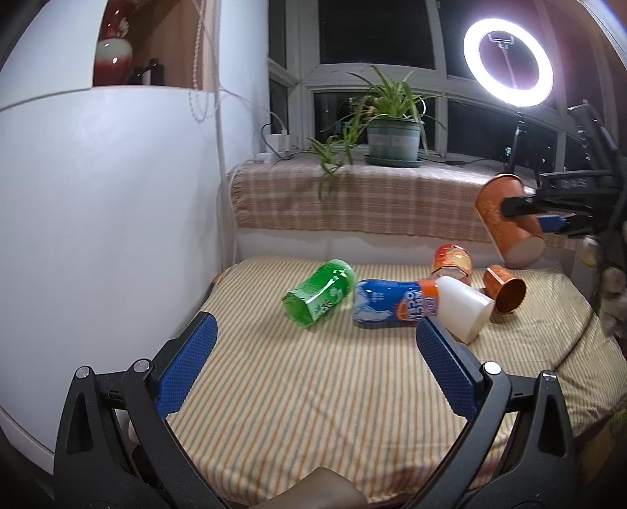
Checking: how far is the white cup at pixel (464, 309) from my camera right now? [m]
0.271 m

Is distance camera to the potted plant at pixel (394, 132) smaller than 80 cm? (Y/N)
Y

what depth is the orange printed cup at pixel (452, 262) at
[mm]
342 mm

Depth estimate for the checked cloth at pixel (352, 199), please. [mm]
474 mm

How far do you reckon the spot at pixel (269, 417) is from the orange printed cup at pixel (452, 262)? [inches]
13.5 in

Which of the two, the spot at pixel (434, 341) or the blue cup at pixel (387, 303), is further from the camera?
The blue cup at pixel (387, 303)

